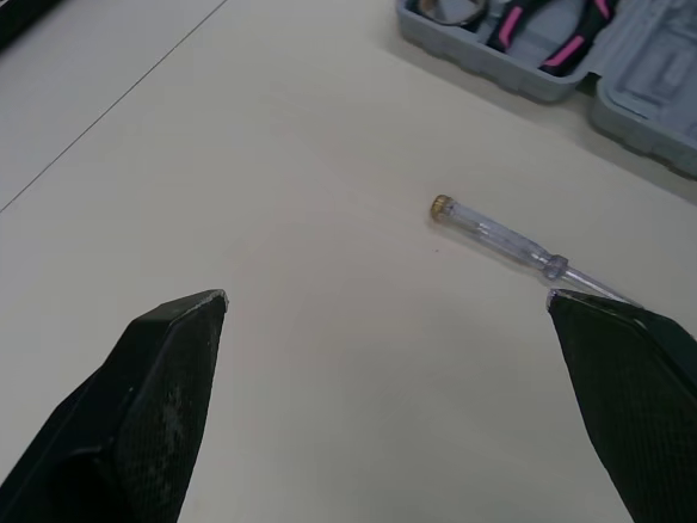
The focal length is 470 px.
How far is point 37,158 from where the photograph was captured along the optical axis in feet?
0.983

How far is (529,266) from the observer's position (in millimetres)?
231

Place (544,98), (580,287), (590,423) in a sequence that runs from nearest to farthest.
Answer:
(590,423) < (580,287) < (544,98)

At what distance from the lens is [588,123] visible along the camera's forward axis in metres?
0.254

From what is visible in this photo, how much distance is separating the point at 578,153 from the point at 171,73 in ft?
0.859

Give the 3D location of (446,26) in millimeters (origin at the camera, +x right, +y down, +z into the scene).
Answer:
(56, -132, 261)

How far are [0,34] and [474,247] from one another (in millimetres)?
372

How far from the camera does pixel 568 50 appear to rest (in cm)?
24.7

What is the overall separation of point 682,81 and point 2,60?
44.6cm

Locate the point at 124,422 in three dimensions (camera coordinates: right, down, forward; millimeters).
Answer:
(-28, 20, 57)

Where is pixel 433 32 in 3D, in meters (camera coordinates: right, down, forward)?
(0.049, -0.130, 0.262)

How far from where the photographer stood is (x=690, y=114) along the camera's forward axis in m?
0.240

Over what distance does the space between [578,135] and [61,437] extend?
268 millimetres

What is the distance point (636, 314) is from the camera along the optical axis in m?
0.075

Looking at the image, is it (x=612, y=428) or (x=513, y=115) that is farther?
(x=513, y=115)

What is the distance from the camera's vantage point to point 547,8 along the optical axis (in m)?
0.272

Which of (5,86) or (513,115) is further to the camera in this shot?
(5,86)

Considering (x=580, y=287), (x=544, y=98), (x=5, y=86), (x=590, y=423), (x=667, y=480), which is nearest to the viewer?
(x=667, y=480)

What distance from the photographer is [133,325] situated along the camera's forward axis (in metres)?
0.073

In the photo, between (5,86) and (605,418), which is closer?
(605,418)

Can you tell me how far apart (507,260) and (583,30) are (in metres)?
0.136

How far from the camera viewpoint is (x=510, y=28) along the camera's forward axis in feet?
0.835
